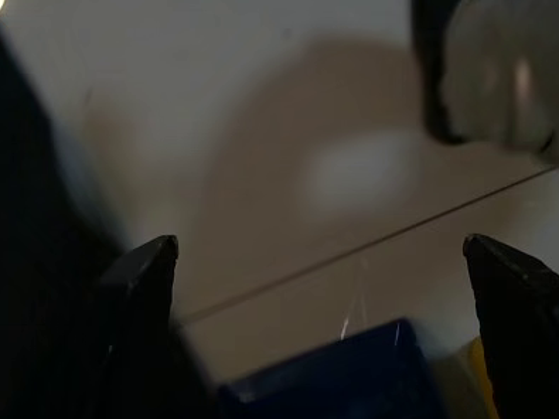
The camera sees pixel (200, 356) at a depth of 68 centimetres.
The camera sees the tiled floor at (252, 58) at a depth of 58 centimetres.
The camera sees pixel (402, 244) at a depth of 63 centimetres.
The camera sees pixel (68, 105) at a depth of 60 centimetres.
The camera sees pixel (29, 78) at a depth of 60 centimetres.
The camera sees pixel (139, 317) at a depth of 9 centimetres.
